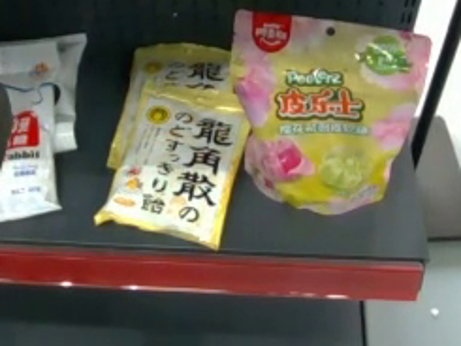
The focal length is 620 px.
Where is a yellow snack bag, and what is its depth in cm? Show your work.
Pixel: (175, 173)
Edges: (129, 150), (234, 176)
Size in pixels = sqrt((234 - 129)**2 + (176 - 150)**2) = 108 px
Actual size ~ 11.7 cm
Depth = focal length * actual size / size in pixels = 620 * 11.7 / 108 = 67.2 cm
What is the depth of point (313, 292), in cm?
62.7
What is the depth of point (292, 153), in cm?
59.3
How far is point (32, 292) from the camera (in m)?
1.023
